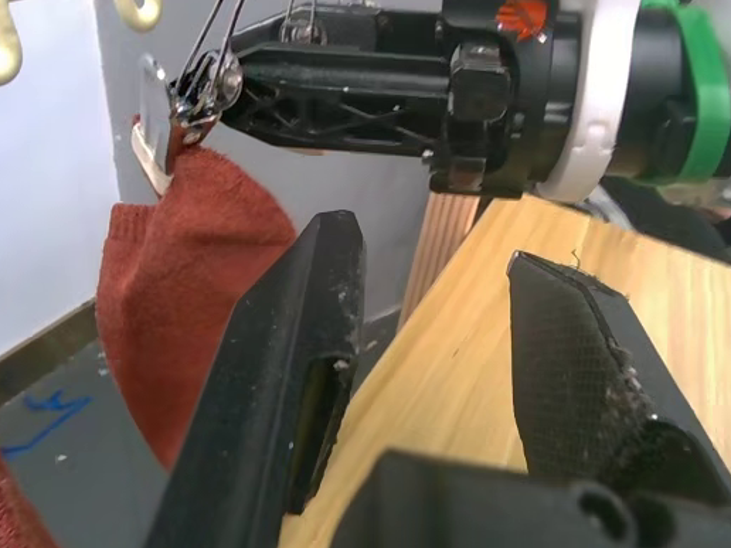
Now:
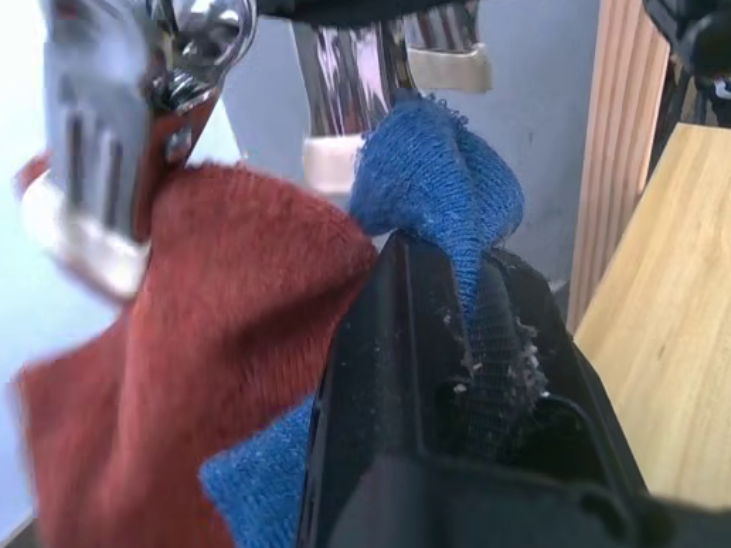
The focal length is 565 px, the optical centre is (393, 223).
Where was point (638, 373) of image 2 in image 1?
[438, 364]
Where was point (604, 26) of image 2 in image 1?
hidden
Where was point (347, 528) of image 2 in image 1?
on the gripper
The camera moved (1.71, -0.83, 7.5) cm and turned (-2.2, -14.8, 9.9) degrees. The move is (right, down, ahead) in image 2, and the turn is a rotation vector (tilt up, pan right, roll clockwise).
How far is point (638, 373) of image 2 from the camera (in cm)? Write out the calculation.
Same point in image 1: (438, 364)
Lens distortion: small
Without the rotation = (438, 364) rotated by (2.2, 14.8, -9.9) degrees = (613, 326)
Parallax in y = 326 - 373 = -47 px
Pixels from centre = 326 - 223 = 103 px
Depth = (focal length · move down - pixels from centre · move ahead) / parallax = (565 · (-0.83) - 103 · 7.5) / (-47) = (-468.95 - 772.5) / (-47) = -1241.45 / (-47) = 26.4 cm
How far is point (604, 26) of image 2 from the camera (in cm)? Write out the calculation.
Same point in image 1: hidden, so can't triangulate
Depth by eye ≈ 35.6 cm
